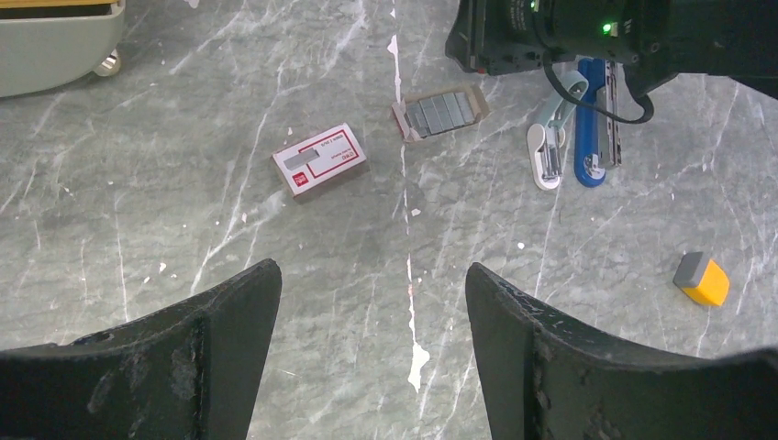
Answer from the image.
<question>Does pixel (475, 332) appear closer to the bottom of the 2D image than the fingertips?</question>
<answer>Yes.</answer>
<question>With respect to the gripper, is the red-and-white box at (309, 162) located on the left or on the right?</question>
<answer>Left.</answer>
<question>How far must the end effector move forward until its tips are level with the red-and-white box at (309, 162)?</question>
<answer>15.8 centimetres.</answer>
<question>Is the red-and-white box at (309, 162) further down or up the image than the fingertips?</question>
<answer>Up.</answer>
